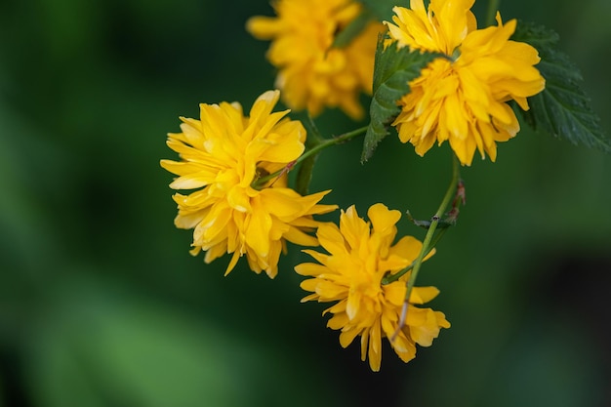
the yellow flower @ (231,181) real width:
44 millimetres
the curved stem @ (432,226) - width:
2 millimetres
